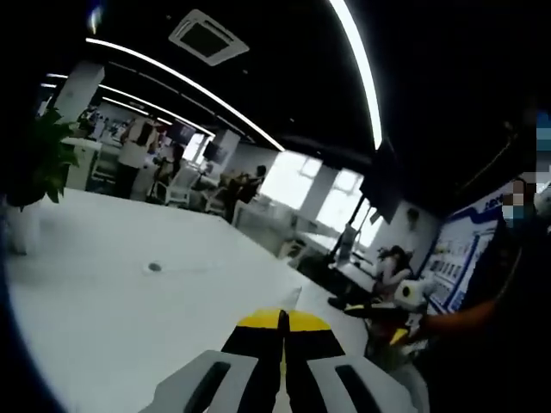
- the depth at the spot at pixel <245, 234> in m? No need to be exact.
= 1.3
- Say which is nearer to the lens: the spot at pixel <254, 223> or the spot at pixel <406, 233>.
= spot at pixel <254, 223>
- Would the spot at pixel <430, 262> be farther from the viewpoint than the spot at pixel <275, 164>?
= no
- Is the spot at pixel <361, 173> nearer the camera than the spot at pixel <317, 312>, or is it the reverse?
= spot at pixel <317, 312>
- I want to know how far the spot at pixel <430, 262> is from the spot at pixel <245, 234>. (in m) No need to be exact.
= 3.8
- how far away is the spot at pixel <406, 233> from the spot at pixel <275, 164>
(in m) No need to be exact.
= 4.3
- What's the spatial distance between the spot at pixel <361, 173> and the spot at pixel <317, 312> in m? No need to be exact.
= 4.7
